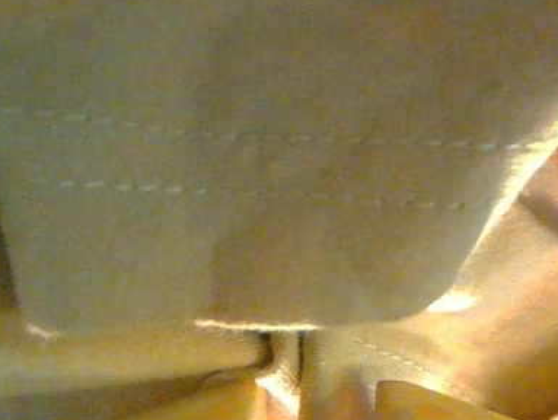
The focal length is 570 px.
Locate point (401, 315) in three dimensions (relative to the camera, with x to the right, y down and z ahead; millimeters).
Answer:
(14, 12, 63)

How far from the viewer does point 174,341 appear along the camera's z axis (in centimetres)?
8.3

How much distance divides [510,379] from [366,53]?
0.076 meters

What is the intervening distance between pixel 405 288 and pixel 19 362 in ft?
0.160

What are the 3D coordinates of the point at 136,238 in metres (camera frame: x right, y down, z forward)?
(-0.015, 0.003, 0.063)

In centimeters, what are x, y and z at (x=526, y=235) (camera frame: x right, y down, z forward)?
(4.2, 0.4, 9.4)

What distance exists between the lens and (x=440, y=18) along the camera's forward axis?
59 mm

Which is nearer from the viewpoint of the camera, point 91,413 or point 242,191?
point 242,191

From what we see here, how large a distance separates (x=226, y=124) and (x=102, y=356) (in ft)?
0.131

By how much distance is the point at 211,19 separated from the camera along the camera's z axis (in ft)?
0.199

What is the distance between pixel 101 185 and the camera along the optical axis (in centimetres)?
6.2

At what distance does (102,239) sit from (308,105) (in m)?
0.026

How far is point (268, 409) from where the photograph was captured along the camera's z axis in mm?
92

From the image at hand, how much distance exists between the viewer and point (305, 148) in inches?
2.41

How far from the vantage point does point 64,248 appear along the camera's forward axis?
6.2 centimetres

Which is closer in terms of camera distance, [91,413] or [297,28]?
[297,28]

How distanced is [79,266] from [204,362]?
3.1 cm

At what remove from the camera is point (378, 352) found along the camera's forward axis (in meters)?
0.097

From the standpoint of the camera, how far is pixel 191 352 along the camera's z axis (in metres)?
0.085

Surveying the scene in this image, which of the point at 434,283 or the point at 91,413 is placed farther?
the point at 91,413
